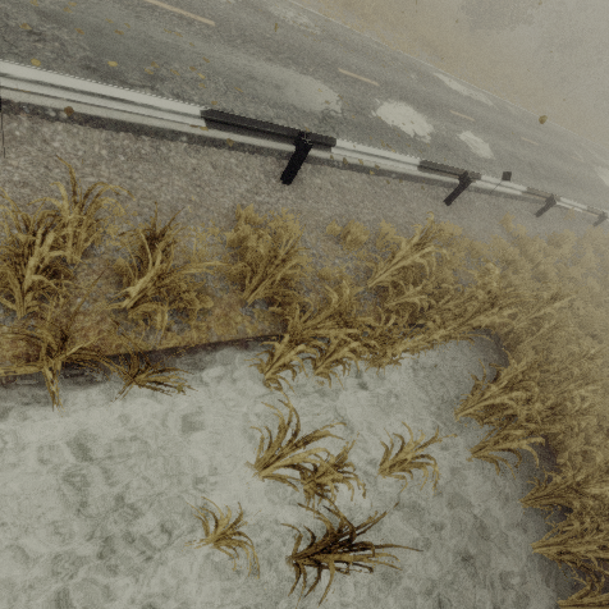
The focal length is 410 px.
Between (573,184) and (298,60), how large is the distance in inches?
543

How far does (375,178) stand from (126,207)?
18.8ft

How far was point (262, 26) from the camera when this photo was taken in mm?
10567

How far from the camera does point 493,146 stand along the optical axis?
14.5 meters

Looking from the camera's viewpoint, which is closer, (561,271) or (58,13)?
(58,13)

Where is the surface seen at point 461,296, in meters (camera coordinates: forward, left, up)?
(7.05, -2.78, 0.14)

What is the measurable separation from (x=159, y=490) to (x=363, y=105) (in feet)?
33.5

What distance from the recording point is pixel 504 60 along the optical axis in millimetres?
26165

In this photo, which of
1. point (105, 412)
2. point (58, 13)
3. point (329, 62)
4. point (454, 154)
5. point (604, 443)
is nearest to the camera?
point (105, 412)

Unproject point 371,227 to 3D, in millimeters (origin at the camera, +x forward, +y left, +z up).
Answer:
(8317, -1395, 1569)

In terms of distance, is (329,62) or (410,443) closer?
(410,443)

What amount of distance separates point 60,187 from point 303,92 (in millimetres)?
7164

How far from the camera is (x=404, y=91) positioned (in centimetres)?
1306

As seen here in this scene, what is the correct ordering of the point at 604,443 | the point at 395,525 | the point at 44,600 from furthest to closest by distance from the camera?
the point at 604,443 > the point at 395,525 > the point at 44,600

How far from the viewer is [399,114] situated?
38.6 ft

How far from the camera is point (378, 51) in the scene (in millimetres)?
14193

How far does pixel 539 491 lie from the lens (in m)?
5.95

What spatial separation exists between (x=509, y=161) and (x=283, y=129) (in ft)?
36.3

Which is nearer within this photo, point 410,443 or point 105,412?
point 105,412

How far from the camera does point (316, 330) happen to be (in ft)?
18.2

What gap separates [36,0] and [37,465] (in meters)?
7.10

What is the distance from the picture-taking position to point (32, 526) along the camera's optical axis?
3.82 meters
